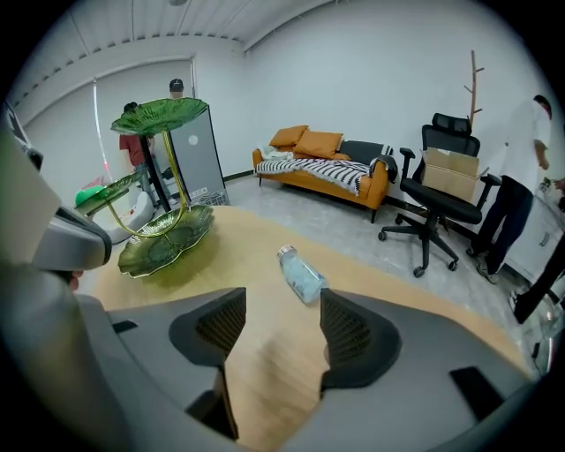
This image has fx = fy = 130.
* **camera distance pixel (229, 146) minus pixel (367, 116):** 1.27 m.
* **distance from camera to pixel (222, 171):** 2.50 m.
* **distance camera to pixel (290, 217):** 1.22 m.
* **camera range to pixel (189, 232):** 0.29 m.
